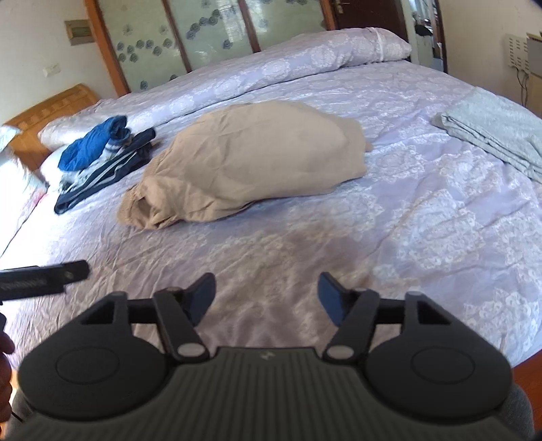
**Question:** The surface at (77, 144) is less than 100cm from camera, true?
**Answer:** Yes

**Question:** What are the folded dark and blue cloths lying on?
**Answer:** The bed

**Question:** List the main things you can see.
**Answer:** Bed, patterned cover, beige garment, blue cloth, dark folded cloth, pale green cloth, wood-framed panels, black gripper

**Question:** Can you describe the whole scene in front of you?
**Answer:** I see a bed with a pale lilac patterned cover, with folded and loose pieces of cloth lying on it. Behind the bed are wood-framed panels with a pebble-like pattern. My dark gripper is at the bottom of the view, and part of another dark device shows at the left edge.

